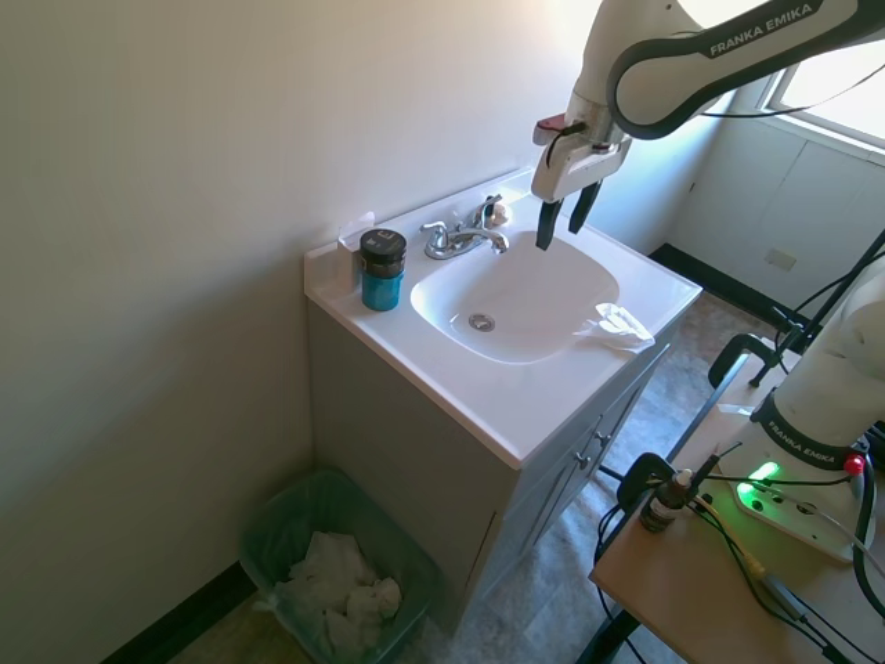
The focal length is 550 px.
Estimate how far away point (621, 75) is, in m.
0.579
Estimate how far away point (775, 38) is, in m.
0.500
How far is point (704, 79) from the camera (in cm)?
54.0
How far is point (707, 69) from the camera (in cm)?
53.5
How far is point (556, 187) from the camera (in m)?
0.720
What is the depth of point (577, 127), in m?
0.707
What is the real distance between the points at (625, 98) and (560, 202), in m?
0.202
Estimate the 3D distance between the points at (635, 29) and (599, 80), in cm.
6.6
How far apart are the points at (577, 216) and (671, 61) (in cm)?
33.4
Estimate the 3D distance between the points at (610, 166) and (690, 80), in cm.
26.3
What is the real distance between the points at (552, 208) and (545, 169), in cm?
7.5
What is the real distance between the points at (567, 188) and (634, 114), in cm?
17.0
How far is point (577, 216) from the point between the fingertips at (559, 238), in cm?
4.8
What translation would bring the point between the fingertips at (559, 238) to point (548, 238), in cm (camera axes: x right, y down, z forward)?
-2.7, 0.8, -4.9
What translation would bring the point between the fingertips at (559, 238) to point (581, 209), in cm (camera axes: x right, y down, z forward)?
3.4, -4.5, -0.3
